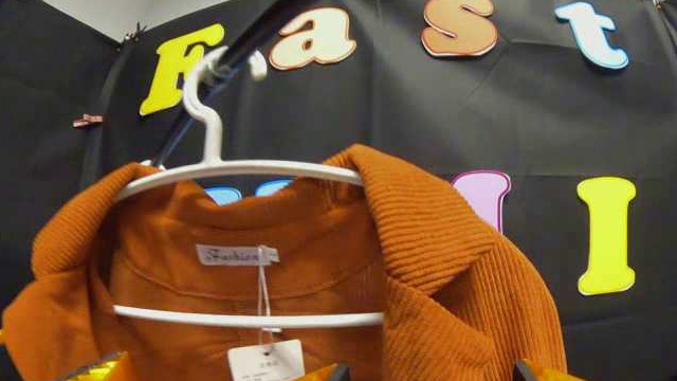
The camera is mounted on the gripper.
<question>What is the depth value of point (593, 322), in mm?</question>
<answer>About 534 millimetres from the camera.</answer>
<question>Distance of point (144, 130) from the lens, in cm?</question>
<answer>About 90.4 centimetres.</answer>
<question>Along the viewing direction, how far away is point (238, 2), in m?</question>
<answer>Roughly 0.949 metres.</answer>
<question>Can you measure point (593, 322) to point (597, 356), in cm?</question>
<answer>Close to 10.4 centimetres.</answer>
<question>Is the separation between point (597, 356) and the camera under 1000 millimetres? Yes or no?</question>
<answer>Yes</answer>
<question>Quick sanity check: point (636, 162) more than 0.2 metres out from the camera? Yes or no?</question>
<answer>Yes</answer>
